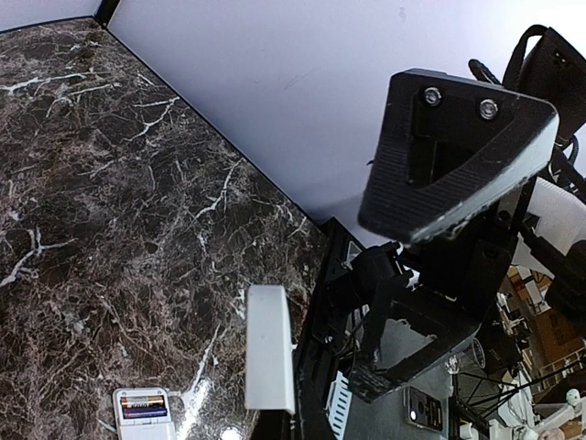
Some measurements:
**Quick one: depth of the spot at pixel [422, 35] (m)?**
0.449 m

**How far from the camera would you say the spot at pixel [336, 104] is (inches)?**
22.2 in

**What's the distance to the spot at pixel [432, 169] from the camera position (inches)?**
4.4 in

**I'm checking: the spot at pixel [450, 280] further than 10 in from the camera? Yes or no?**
no

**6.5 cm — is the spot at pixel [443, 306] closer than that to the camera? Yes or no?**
no

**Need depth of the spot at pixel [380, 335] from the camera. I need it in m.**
0.149 m

